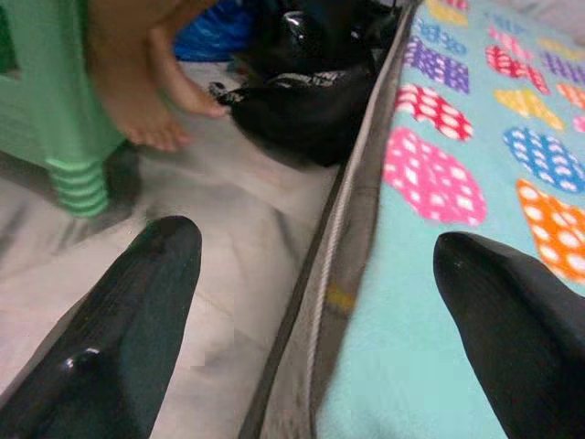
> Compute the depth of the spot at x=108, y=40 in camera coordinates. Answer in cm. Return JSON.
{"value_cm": 54.5}
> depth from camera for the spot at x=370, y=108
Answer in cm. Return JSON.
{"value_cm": 58.1}
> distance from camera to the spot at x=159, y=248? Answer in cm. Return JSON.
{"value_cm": 7.9}
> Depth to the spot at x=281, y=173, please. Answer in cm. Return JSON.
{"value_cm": 96.9}
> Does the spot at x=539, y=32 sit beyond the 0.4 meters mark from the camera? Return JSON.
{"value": true}
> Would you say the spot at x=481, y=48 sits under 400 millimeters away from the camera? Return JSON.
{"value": false}
